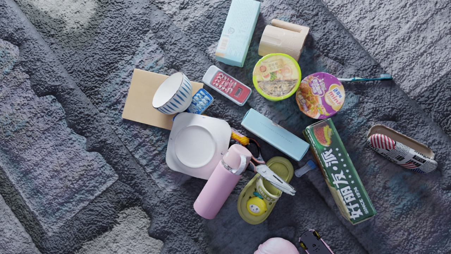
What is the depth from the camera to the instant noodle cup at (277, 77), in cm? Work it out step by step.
Opposite edges: (252, 77), (301, 77)
True size across the line of sight: about 12.1 cm
Size in the image = 301 - 252 = 49 px
Focal length: about 320 px
Depth = focal length * true size / size in the image = 320 * 12.1 / 49 = 79.0 cm
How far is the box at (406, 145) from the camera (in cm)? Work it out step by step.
Opposite edges: (368, 131), (437, 166)
True size across the line of sight: about 18.5 cm
Size in the image = sqrt((437 - 368)^2 + (166 - 131)^2) = 77 px
Depth = focal length * true size / size in the image = 320 * 18.5 / 77 = 76.9 cm
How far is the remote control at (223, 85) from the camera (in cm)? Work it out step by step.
Opposite edges: (205, 72), (248, 98)
True size across the line of sight: about 13.5 cm
Size in the image = sqrt((248 - 205)^2 + (98 - 72)^2) = 50 px
Depth = focal length * true size / size in the image = 320 * 13.5 / 50 = 86.4 cm
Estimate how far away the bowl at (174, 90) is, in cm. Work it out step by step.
Opposite edges: (173, 73), (173, 114)
True size across the line of sight: about 10.7 cm
Size in the image = 114 - 73 = 41 px
Depth = focal length * true size / size in the image = 320 * 10.7 / 41 = 83.5 cm
